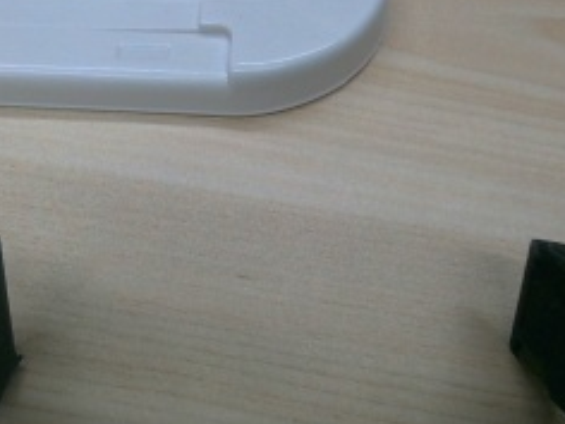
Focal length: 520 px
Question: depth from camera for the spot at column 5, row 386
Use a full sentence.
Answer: Looking through the camera, the spot at column 5, row 386 is about 8.8cm away.

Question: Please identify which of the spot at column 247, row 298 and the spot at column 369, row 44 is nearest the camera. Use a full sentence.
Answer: Comparing the spot at column 247, row 298 and the spot at column 369, row 44, the smaller distance from the camera belongs to the spot at column 247, row 298.

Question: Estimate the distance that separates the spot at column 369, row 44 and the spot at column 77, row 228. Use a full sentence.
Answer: The spot at column 77, row 228 lies at a distance from the spot at column 369, row 44 of about 8.0cm.

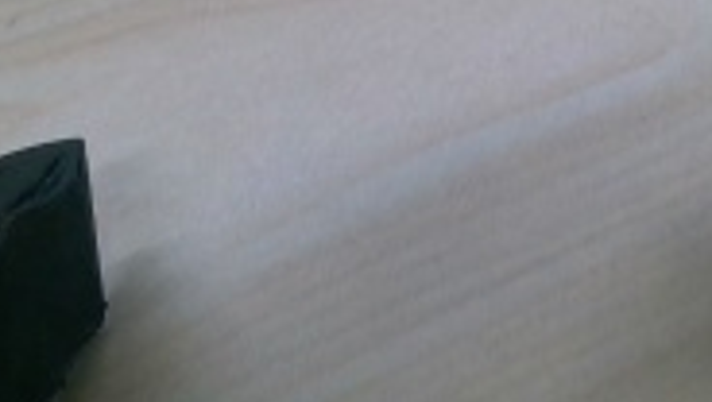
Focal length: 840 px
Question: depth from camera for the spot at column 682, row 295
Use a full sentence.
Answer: Looking through the camera, the spot at column 682, row 295 is about 10.2cm away.

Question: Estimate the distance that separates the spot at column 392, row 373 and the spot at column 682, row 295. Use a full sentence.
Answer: The spot at column 682, row 295 lies at a distance from the spot at column 392, row 373 of about 3.6cm.

